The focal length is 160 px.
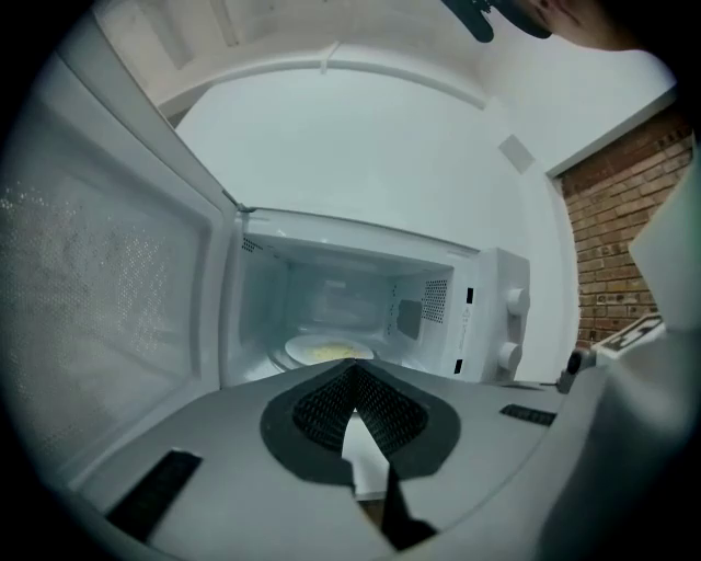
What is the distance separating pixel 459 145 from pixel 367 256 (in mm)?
981

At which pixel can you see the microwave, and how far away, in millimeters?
(482, 286), 189 millimeters

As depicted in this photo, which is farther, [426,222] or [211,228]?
[426,222]

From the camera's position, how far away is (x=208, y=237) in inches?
4.85

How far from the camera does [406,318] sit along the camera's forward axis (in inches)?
12.68

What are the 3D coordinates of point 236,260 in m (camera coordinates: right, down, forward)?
(-0.138, -0.023, 0.173)

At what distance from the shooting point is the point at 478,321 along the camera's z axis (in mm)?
185

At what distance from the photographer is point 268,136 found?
0.575 m

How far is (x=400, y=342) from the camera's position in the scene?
0.330 meters

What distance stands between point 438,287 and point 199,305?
0.298 m

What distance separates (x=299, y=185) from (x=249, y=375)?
2.006 feet

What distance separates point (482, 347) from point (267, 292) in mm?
351

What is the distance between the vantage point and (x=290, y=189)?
0.552 meters

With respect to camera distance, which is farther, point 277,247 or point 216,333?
point 277,247

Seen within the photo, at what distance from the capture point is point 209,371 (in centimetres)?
13.8

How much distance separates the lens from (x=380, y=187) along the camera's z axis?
1.879 feet

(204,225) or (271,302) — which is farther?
(271,302)

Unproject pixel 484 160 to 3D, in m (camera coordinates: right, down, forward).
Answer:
(0.744, -0.669, 0.653)
